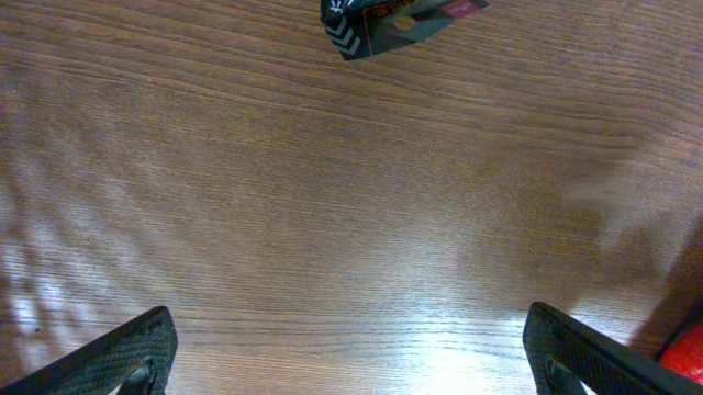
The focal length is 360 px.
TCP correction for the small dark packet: right by 1.0 cm, then up by 7.1 cm
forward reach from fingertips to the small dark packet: 12.1 cm
